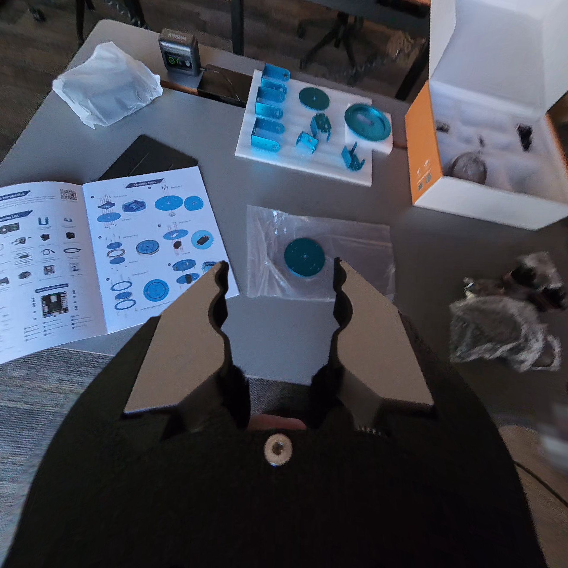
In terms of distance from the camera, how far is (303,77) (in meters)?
0.628

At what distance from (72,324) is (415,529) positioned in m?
0.459

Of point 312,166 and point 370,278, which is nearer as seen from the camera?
point 370,278

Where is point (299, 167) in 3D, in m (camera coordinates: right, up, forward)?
(0.035, 0.257, 0.528)

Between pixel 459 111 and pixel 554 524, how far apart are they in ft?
5.702

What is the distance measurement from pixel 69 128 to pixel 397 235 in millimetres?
706

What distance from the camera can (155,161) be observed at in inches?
18.91

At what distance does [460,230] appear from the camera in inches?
21.55

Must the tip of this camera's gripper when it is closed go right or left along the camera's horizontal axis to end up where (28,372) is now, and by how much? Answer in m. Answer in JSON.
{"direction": "left", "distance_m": 1.042}

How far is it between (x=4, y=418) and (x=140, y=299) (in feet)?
3.628

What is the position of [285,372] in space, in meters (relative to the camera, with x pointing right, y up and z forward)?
(0.003, -0.146, 0.396)

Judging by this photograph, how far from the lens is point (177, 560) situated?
0.037 m

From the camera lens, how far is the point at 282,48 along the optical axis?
72.14 inches

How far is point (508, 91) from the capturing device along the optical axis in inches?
23.30

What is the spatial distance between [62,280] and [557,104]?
3.687 m

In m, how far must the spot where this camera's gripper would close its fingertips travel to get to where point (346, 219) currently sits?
0.399

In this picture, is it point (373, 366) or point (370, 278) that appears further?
point (370, 278)

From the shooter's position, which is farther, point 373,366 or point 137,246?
point 137,246

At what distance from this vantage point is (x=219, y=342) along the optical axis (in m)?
0.080

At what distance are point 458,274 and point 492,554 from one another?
0.584 meters

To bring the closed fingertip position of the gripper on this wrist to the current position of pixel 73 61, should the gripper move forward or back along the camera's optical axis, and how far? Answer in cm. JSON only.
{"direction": "forward", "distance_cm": 37.6}

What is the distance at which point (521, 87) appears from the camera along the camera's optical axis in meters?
0.600

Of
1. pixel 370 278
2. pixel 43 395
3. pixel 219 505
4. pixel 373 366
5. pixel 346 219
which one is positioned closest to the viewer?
pixel 219 505

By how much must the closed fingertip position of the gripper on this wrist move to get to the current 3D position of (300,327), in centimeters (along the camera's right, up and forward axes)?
(2.9, -9.2, 26.9)

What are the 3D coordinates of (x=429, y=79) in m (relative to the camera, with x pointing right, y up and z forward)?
(0.343, 0.482, 0.561)

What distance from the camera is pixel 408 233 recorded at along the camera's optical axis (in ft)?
1.713

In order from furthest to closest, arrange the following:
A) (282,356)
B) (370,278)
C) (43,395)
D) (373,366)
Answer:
(43,395) > (370,278) > (282,356) > (373,366)
